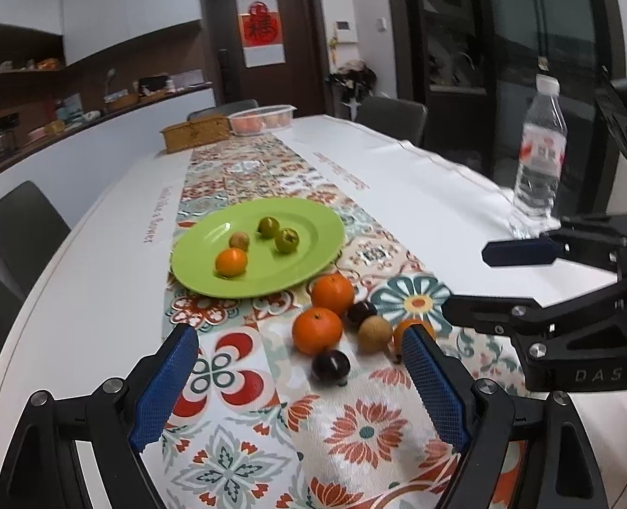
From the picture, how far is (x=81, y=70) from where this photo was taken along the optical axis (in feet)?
4.40

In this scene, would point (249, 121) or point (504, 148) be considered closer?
point (249, 121)

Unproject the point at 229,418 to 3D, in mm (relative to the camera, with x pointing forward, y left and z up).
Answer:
(186, 61, -122)

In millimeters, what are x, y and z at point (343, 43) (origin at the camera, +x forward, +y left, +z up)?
(1957, -273, 1745)

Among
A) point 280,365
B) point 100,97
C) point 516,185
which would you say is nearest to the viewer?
point 280,365

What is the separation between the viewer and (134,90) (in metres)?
1.62

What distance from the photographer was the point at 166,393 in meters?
0.08

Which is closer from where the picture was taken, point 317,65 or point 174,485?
point 174,485

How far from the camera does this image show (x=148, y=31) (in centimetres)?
124.5

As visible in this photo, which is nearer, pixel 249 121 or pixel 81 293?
pixel 81 293

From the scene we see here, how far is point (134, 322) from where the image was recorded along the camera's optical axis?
272mm

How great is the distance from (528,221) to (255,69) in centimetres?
239.8

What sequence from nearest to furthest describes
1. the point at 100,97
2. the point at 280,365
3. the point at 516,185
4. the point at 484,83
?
1. the point at 280,365
2. the point at 516,185
3. the point at 100,97
4. the point at 484,83

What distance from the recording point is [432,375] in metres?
0.09

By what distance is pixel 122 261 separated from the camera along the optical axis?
0.38 metres

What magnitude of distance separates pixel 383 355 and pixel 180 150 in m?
1.04

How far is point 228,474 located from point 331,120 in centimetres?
116.9

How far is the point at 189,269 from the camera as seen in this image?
1.040 feet

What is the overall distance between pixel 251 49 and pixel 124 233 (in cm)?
221.5

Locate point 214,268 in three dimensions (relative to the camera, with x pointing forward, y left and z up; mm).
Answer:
(330, 116, -17)

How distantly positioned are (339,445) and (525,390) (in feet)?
0.50

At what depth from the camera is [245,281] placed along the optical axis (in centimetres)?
30.1

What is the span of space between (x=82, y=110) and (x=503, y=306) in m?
2.58
